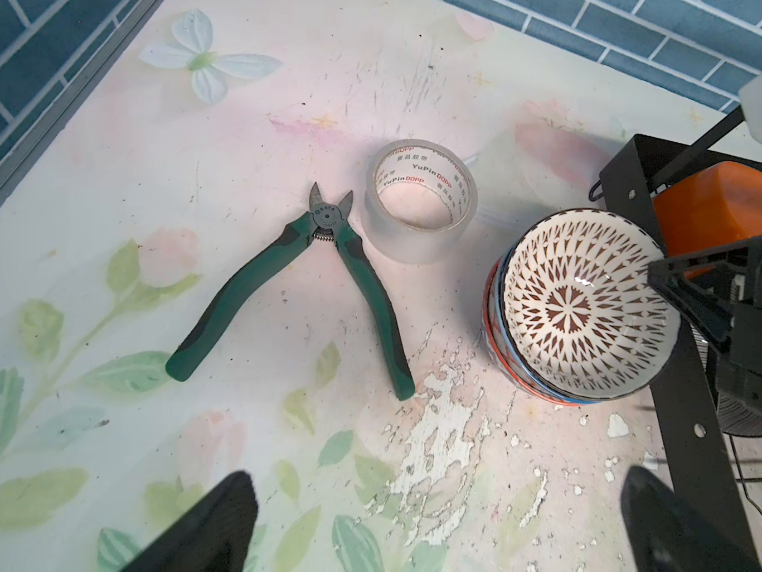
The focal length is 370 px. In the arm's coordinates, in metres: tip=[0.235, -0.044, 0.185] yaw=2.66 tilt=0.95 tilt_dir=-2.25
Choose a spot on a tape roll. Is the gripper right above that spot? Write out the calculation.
Tape roll: pixel (421, 198)
Spot straight below the gripper: (356, 476)
Gap right in the image ~ 0.042 m
Gap up in the image ~ 0.216 m
Image right, in the arm's axes = (cos(yaw), sin(yaw)) = (cos(2.66), sin(2.66)) = (-0.886, 0.463)
Image up, in the arm's axes = (-sin(yaw), cos(yaw)) = (-0.463, -0.886)
Move = gap right * image right + gap up * image up = 0.042 * (-0.886, 0.463) + 0.216 * (-0.463, -0.886) = (-0.137, -0.172) m
Target = tip + move = (0.235, -0.044) + (-0.137, -0.172) = (0.098, -0.216) m
Length of the move = sqrt((-0.137)**2 + (-0.172)**2) = 0.220 m
Lined up (within 0.02 m)? 0.220 >= 0.02, so no
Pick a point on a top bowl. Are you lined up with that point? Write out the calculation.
Top bowl: pixel (591, 326)
Spot straight below the gripper: (356, 476)
Gap right in the image ~ 0.157 m
Gap up in the image ~ 0.089 m
Image right, in the arm's axes = (cos(yaw), sin(yaw)) = (cos(2.66), sin(2.66)) = (-0.886, 0.463)
Image up, in the arm's axes = (-sin(yaw), cos(yaw)) = (-0.463, -0.886)
Move = gap right * image right + gap up * image up = 0.157 * (-0.886, 0.463) + 0.089 * (-0.463, -0.886) = (-0.180, -0.006) m
Target = tip + move = (0.235, -0.044) + (-0.180, -0.006) = (0.055, -0.050) m
Length of the move = sqrt((-0.180)**2 + (-0.006)**2) = 0.180 m
Lined up (within 0.02 m)? 0.180 >= 0.02, so no
